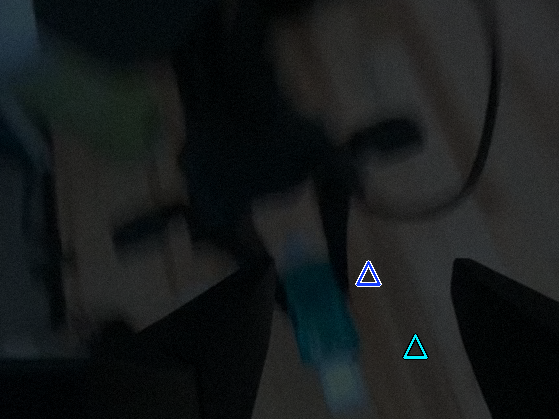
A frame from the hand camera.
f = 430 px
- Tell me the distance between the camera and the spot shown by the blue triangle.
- Approximately 46.1 cm.
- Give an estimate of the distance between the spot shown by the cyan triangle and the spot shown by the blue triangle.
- Approximately 9.0 cm.
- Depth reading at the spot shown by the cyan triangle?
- Approximately 42.7 cm.
